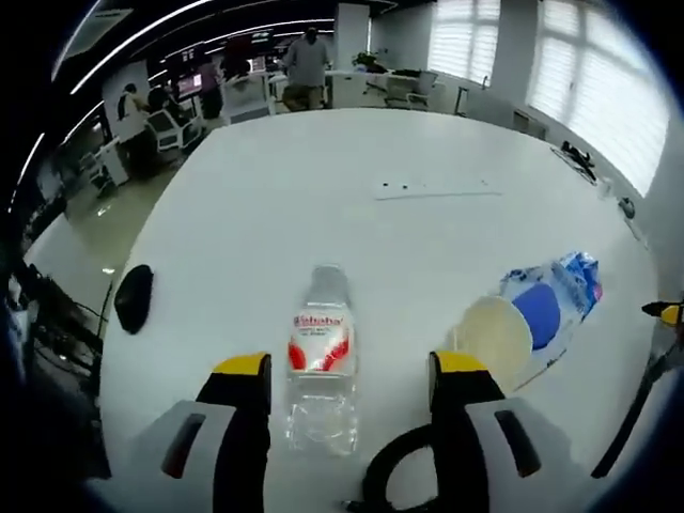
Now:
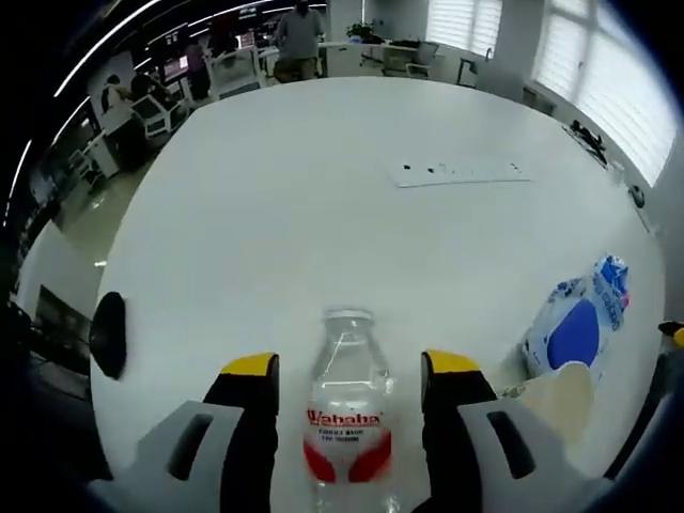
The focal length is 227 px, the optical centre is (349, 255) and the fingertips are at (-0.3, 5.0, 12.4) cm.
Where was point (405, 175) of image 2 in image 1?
[384, 190]
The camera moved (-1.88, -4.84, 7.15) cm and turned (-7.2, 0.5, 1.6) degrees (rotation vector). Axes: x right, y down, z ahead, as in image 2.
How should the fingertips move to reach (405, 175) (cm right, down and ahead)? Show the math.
Match in image 1: (384, 190)
Lens distortion: small
Without the rotation = (384, 190) rotated by (7.2, -0.5, -1.6) degrees = (381, 157)
Shift in x = 381 − 405 = -24 px
Pixels from centre = 381 − 349 = 32 px
Depth = (focal length × move right − pixels from centre × move ahead) ÷ shift = (227 × (-1.88) − 32 × 7.15) ÷ (-24) = (-426.76 − 228.8) ÷ (-24) = -655.56 ÷ (-24) = 27.3 cm
Right of the camera ≈ 7.2 cm
Down from the camera ≈ -10.2 cm
Offset = (right, down, depth) − fingertips = (7.2, -10.2, 27.3) − (-0.3, 5.0, 12.4) = (7.5, -15.2, 14.9) cm
Would closing now pinch that exact spot? no
